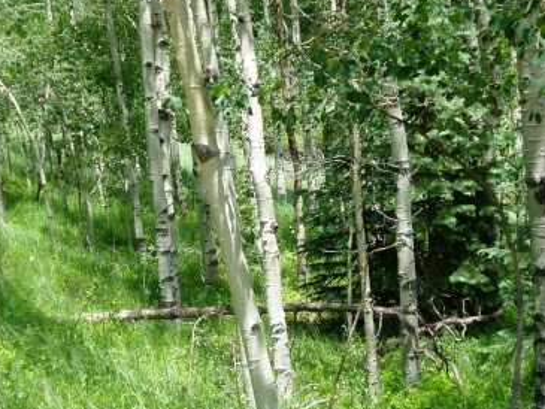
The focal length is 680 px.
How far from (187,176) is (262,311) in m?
14.7

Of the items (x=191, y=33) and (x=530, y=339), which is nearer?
(x=191, y=33)

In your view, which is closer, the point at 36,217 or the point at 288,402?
the point at 288,402

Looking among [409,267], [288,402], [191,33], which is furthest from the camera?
[409,267]

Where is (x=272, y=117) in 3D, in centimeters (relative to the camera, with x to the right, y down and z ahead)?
(0, -45, 353)

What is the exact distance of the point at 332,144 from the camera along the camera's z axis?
877 centimetres

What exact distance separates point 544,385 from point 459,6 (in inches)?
127

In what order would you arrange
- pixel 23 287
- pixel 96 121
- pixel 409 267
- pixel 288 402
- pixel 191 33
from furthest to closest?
pixel 96 121 → pixel 23 287 → pixel 409 267 → pixel 288 402 → pixel 191 33

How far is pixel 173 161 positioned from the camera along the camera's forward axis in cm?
1827

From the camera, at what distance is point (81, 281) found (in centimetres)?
926

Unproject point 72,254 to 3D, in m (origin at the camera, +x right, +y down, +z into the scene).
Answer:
(-3.38, 0.85, 11.60)

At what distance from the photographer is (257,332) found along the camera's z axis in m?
3.06

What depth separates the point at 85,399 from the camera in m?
4.17

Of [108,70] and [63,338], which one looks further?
[108,70]

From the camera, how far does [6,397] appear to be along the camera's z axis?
3.97 metres

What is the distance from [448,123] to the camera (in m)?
8.08

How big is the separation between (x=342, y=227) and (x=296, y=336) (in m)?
1.54

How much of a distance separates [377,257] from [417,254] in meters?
0.55

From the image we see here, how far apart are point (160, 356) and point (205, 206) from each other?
5.66m

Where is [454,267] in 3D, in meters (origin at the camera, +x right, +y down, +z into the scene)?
(2.46, 0.86, 9.20)

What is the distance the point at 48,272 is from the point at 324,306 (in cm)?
411

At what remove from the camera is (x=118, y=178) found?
557 inches

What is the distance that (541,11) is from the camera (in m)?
2.80
